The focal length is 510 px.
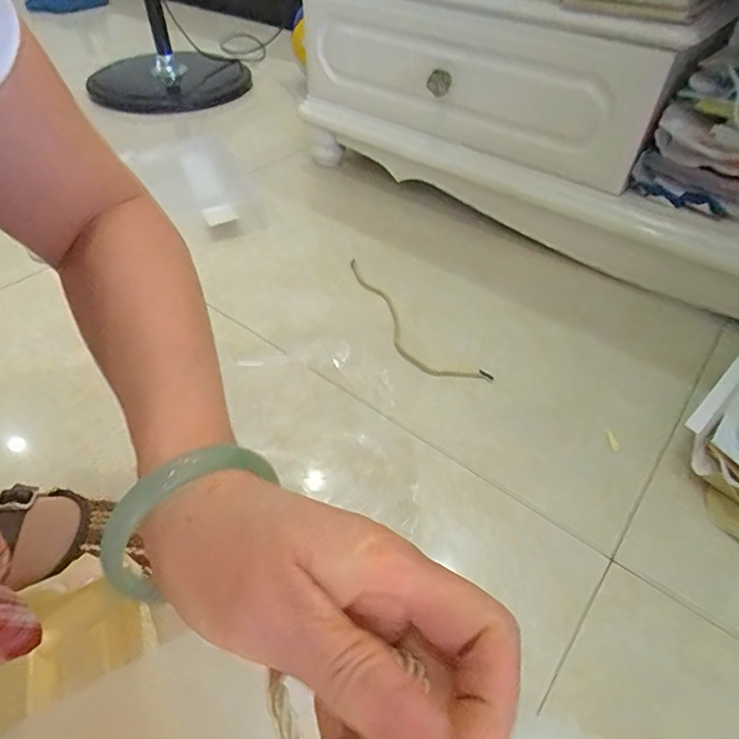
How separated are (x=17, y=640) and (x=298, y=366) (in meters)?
0.43

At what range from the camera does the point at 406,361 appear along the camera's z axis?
622 millimetres

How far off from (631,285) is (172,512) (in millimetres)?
742

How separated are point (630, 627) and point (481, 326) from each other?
37.8cm

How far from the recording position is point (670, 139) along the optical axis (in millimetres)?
614

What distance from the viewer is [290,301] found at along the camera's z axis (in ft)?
2.31

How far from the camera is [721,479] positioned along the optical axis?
0.49m

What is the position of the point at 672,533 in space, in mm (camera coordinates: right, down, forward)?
(279, 151, 470)

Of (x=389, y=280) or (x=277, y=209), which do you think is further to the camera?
(x=277, y=209)

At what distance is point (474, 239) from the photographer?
82.4 cm

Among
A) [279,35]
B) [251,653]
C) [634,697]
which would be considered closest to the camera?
[251,653]

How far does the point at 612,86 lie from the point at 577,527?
495 millimetres

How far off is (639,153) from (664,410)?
13.31 inches

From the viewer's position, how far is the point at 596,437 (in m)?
0.55

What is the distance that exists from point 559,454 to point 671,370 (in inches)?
8.35

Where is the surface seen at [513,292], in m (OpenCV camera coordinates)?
(0.209, -0.112, 0.743)

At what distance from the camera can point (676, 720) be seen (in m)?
0.37

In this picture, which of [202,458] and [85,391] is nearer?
[202,458]

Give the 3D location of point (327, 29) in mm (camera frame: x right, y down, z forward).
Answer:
(-68, -550, 828)

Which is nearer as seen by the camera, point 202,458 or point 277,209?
point 202,458

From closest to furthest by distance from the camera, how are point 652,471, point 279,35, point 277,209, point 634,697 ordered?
point 634,697 → point 652,471 → point 277,209 → point 279,35

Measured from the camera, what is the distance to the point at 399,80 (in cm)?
81.0

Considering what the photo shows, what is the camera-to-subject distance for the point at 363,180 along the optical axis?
0.93m
